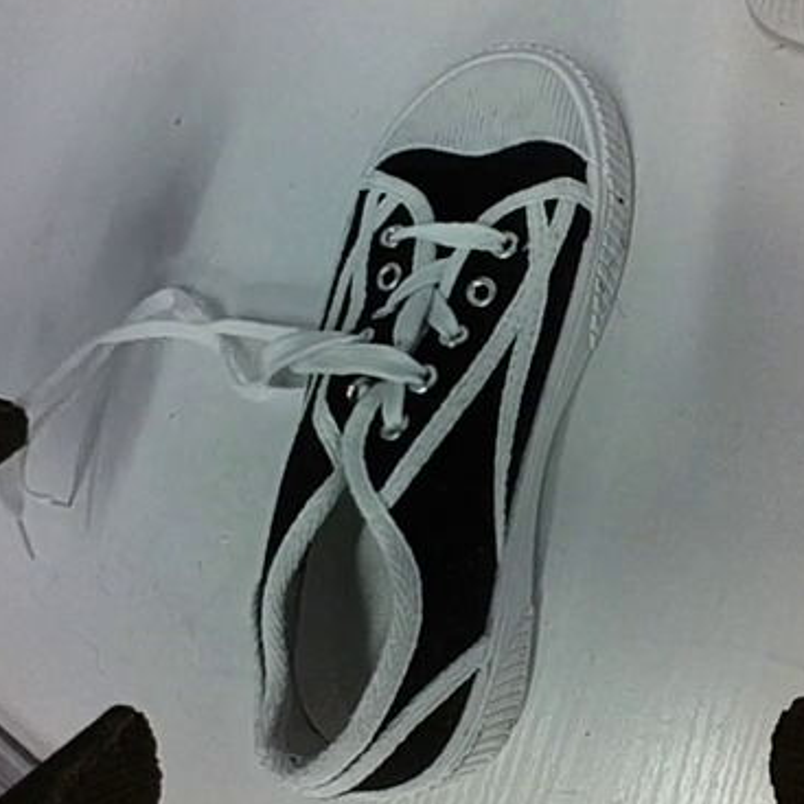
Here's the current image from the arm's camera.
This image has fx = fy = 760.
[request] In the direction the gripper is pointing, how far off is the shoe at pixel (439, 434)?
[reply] Still 0.096 m.
